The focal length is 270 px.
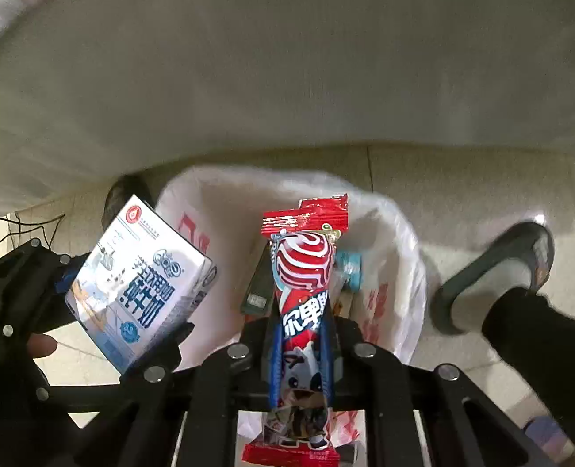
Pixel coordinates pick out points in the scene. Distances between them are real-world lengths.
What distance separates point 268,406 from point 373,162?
41.5cm

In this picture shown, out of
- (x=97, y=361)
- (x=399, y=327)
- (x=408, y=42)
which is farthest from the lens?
(x=97, y=361)

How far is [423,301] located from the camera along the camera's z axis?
0.19m

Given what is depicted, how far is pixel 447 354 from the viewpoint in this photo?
366 millimetres

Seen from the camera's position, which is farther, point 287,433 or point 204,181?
point 204,181

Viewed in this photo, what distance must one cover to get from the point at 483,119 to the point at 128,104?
0.841 feet

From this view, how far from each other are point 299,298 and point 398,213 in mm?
122

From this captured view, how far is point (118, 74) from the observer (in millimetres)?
105

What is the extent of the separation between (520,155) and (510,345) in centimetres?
38.4

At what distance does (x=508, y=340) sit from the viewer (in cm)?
21.5

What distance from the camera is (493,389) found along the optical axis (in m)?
0.34

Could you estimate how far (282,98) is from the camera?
0.16 metres

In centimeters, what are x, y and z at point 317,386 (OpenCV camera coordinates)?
(1.0, 5.3, 8.4)

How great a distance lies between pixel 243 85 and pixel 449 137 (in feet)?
0.58

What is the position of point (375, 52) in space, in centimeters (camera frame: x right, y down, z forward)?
(4.3, -9.1, 11.0)

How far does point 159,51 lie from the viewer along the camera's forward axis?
0.10m

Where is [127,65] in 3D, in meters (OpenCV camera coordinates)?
(-0.082, -0.083, 0.099)

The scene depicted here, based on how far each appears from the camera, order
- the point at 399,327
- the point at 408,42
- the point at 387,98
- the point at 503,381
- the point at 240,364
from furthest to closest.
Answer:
the point at 503,381, the point at 399,327, the point at 387,98, the point at 408,42, the point at 240,364

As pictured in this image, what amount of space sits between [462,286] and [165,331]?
15.65 inches

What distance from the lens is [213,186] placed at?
23.5 centimetres

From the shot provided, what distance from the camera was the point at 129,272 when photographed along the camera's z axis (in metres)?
0.13

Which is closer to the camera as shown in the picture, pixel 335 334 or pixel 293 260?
pixel 335 334

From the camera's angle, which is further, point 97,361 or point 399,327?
point 97,361
